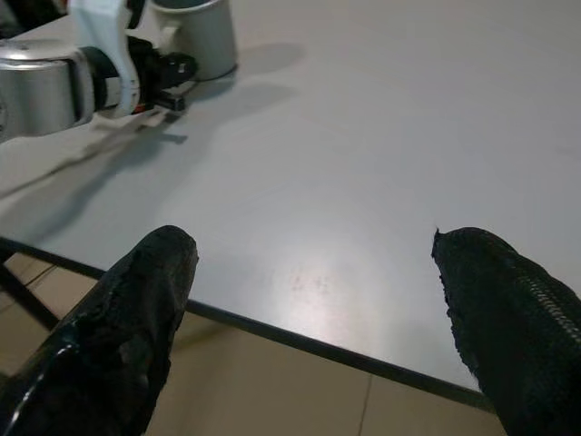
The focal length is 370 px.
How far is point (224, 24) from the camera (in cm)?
39.5
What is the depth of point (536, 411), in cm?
6.0
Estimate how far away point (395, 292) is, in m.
0.231
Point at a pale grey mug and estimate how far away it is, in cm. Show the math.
Pixel: (196, 27)
Edges: (160, 42), (233, 32)
Size in pixels = sqrt((233 - 160)**2 + (42 - 32)**2) = 74 px
Actual size ~ 7.9 cm
Distance = focal length * actual size / size in pixels = 370 * 7.9 / 74 = 39.5 cm
